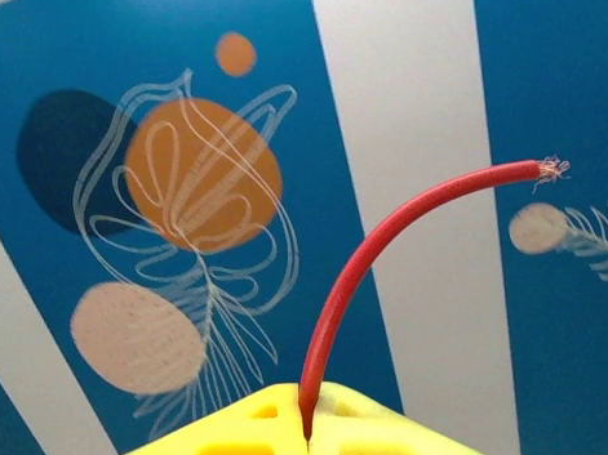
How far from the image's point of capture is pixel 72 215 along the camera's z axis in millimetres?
548

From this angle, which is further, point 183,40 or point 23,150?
point 23,150

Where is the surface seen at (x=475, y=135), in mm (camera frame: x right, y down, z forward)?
(148, -79, 439)

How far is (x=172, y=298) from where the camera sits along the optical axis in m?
0.574

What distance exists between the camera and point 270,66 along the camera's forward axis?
0.443 metres

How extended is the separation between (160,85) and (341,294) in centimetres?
43.4

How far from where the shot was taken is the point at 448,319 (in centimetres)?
52.5

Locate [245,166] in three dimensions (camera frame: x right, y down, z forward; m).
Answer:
(-0.056, -0.058, 0.489)

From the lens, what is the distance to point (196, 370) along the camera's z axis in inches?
24.33

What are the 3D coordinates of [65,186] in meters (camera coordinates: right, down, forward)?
(-0.253, -0.044, 0.533)

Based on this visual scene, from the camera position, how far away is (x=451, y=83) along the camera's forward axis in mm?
424

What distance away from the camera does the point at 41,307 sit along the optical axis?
615 millimetres

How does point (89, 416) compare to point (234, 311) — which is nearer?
point (234, 311)

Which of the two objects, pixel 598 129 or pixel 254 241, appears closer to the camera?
pixel 598 129

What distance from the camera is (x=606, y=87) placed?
0.405 metres

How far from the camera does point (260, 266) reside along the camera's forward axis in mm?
535

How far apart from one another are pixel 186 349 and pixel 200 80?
0.320 meters

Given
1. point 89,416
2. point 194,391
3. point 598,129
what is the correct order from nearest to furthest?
point 598,129, point 194,391, point 89,416

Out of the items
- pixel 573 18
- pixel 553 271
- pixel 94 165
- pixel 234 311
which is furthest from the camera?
pixel 234 311

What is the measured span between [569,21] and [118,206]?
1.467ft

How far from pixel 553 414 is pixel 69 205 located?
22.69 inches

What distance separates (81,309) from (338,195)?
349mm

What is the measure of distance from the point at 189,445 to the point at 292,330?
504 mm
